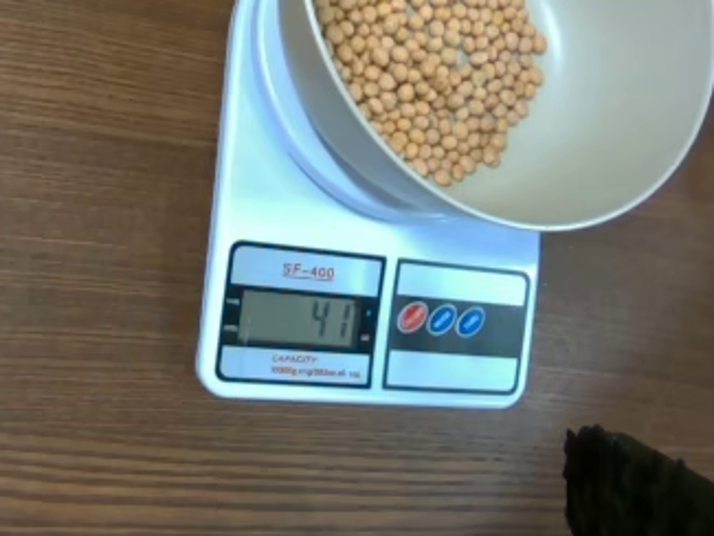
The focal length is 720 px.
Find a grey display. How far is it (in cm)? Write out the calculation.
Location: (299, 319)
Endpoints: (241, 315), (357, 322)
Span in the image = sqrt((357 - 241)^2 + (322 - 315)^2) = 116 px
Physical span: about 4.9 cm
Distance = focal length * physical span / span in the image = 720 * 4.9 / 116 = 30.4 cm
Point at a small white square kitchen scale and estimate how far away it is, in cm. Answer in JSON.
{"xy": [367, 293], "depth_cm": 29.6}
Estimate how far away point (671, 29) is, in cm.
27.3
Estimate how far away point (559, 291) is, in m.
0.35
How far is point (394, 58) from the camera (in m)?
0.27
